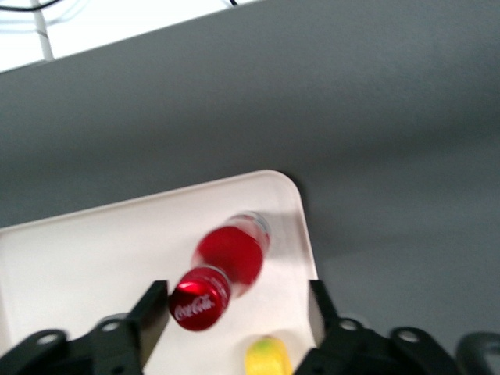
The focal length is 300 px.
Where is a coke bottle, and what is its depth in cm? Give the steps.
Location: (228, 257)
Edge pixels: (197, 246), (243, 293)
Size in the image = √((243 - 197)² + (293 - 246)²) = 66 px
Physical size ≈ 4.2 cm
Depth = focal length · physical size / size in the image = 300 · 4.2 / 66 = 19.1 cm
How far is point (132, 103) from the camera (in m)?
0.323
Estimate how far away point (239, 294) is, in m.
0.187
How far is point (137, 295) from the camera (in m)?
0.327
